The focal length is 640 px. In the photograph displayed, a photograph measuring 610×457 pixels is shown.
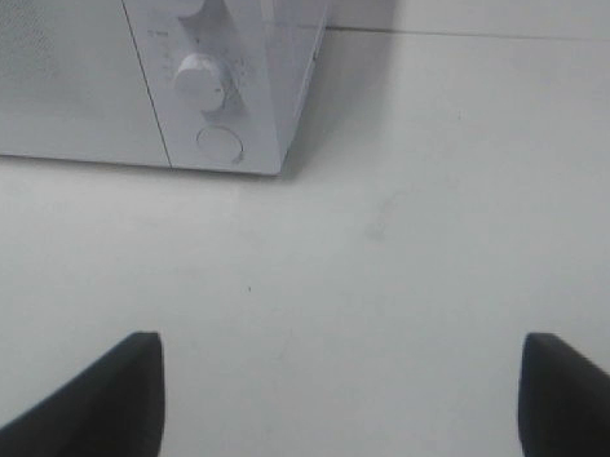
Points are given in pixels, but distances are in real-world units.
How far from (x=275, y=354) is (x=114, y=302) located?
12.6cm

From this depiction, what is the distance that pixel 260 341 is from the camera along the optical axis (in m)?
0.438

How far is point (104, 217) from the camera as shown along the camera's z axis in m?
0.529

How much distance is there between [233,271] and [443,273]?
154 millimetres

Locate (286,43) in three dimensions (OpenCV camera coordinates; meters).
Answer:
(-0.014, -0.142, 0.492)

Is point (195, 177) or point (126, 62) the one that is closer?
point (126, 62)

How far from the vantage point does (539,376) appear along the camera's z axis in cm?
11.0

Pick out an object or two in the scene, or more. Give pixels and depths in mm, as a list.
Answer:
- control panel (204, 79): 442 mm

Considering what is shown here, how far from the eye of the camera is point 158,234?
0.512 metres

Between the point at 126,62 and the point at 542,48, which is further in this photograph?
the point at 542,48

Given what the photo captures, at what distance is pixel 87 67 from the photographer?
47.5cm

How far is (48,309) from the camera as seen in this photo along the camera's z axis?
0.470m

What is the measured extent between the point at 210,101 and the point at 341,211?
0.446 ft

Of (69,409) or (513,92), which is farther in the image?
(513,92)

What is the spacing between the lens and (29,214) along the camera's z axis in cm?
53.5

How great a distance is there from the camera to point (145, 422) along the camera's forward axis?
0.108 meters

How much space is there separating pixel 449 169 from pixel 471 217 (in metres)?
0.057

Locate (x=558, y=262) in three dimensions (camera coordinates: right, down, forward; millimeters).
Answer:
(186, 25, 465)
